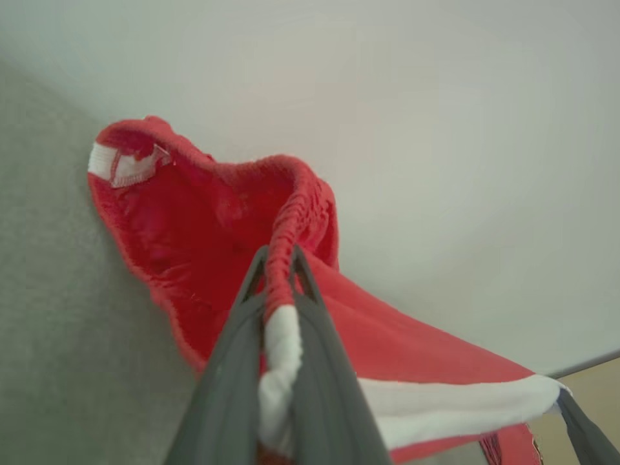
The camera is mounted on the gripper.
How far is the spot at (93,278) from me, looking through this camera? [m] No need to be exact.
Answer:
0.15 m
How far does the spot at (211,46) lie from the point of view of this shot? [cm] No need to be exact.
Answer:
32 cm
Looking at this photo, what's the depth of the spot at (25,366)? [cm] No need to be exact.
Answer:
11 cm
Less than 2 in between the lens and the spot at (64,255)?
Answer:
no
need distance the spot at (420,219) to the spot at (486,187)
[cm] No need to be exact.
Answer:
10 cm
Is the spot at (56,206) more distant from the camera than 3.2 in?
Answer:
yes
